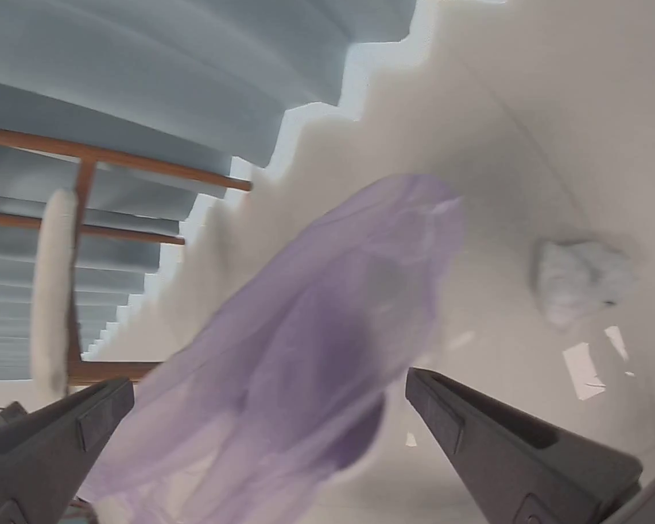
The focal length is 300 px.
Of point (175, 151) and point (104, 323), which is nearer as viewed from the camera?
point (175, 151)

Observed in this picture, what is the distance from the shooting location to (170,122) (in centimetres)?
43.3

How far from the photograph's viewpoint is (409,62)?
0.470 metres

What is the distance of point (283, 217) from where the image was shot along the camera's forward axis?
0.636m

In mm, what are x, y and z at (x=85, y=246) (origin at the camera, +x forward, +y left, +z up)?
(708, 718, 35)

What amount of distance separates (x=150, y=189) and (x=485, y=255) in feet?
2.472

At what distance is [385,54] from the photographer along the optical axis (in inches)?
19.55

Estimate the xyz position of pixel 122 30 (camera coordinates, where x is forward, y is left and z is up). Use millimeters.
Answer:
(309, 305, 358)

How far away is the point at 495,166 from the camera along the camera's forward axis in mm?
393

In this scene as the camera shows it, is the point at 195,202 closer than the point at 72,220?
No

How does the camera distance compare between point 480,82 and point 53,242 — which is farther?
point 480,82

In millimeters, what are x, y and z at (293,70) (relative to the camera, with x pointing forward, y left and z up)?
(420, 46, 305)

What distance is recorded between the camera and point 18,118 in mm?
294

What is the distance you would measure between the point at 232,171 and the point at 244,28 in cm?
42.1

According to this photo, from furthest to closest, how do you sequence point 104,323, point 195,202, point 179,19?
point 104,323
point 195,202
point 179,19

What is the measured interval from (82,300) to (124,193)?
26.42 inches

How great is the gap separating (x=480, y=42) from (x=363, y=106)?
240mm

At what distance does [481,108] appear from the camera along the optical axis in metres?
0.401

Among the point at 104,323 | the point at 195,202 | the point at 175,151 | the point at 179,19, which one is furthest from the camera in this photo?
the point at 104,323

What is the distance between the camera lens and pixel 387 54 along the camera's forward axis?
1.621 feet

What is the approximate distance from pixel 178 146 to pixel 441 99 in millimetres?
525

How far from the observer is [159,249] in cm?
90.4

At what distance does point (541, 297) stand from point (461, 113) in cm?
29.0
